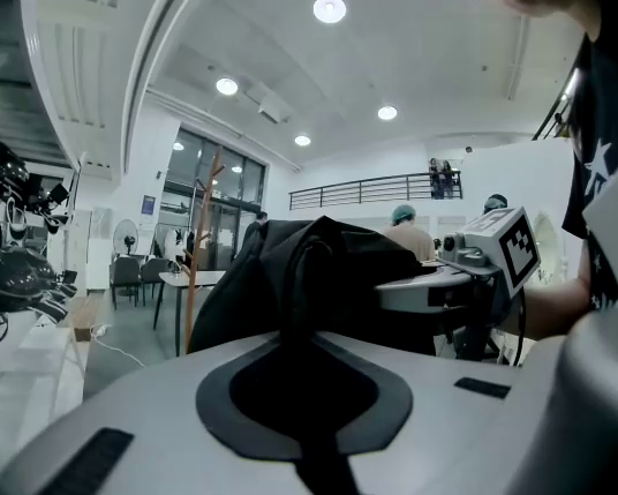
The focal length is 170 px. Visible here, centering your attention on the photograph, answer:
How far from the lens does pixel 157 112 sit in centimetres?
283.7

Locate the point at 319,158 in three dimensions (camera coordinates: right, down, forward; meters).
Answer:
(0.488, -3.645, 6.650)

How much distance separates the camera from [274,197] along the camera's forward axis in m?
6.564

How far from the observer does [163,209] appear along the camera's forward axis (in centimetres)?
365.3

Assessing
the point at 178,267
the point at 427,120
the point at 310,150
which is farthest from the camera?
the point at 310,150

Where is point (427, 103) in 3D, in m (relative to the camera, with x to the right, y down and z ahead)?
(3.378, -3.967, 3.495)

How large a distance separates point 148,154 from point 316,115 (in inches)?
198.44

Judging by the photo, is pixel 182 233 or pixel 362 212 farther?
pixel 362 212

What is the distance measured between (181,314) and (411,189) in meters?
6.329

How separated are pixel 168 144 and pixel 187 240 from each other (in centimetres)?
267.2

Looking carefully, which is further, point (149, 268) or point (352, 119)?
point (352, 119)

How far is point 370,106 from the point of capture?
415.3cm

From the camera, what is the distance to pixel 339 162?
6.116 metres

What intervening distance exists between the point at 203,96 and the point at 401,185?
648.9 centimetres

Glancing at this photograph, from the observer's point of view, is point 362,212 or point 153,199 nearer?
point 153,199

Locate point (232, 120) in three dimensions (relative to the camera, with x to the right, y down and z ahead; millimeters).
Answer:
(-2373, -4047, 4433)

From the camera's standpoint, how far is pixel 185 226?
4.188m

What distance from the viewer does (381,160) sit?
17.334 feet

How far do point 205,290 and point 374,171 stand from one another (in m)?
6.124

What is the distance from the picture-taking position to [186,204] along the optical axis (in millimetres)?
4202

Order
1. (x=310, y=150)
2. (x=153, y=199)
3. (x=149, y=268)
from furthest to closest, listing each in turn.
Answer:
(x=310, y=150) → (x=153, y=199) → (x=149, y=268)

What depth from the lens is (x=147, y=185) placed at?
3.058m

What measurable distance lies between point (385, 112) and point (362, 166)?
1962mm
